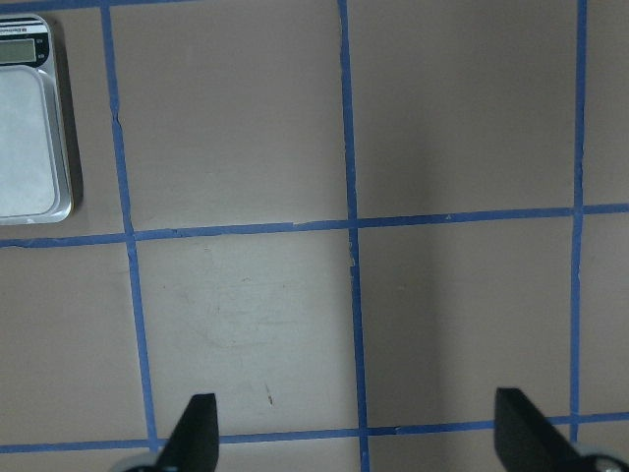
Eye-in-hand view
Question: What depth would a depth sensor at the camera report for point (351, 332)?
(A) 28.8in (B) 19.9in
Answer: B

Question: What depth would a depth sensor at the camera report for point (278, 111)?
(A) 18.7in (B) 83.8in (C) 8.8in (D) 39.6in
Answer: A

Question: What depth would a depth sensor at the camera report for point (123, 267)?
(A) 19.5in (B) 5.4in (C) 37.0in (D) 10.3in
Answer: A

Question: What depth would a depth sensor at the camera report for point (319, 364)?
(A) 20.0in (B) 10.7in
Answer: A

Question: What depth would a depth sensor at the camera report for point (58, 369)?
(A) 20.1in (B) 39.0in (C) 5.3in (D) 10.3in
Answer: A

